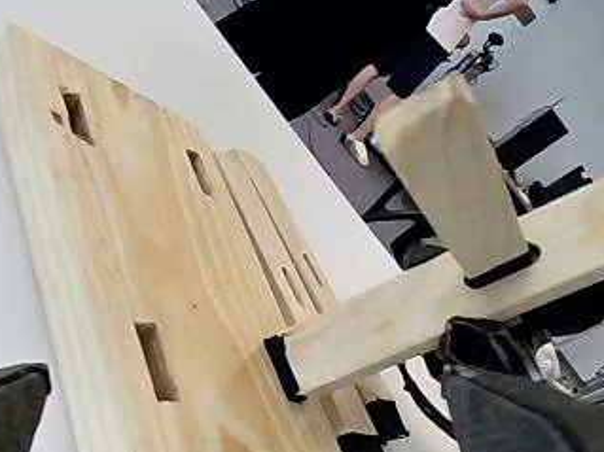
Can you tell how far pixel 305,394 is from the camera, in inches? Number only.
10.8
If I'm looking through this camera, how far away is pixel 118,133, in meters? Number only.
0.290
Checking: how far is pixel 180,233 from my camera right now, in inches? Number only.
11.0
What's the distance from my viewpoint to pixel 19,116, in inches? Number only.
10.0
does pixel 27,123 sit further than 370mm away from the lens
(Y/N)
N.
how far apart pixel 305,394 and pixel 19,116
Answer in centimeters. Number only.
18.5
